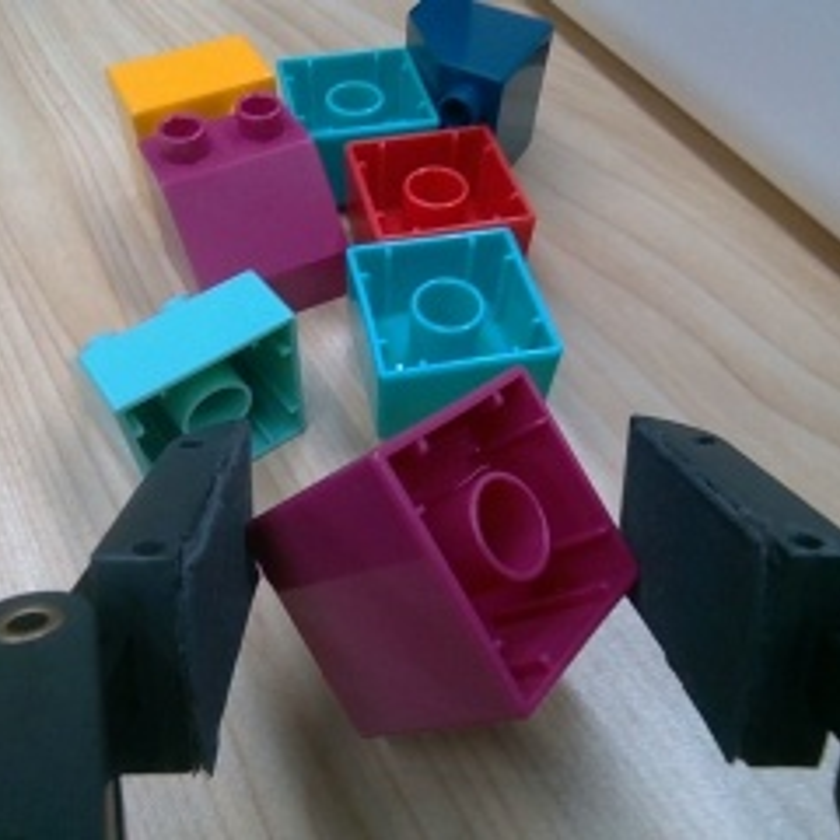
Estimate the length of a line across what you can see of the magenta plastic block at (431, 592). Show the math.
Real size ~ 3.8 cm
Edge pixels: (315, 661), (596, 497)
Apparent size = sqrt((596 - 315)**2 + (661 - 497)**2) = 325 px
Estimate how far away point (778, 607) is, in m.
0.066
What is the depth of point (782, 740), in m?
0.071
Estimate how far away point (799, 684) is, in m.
0.069
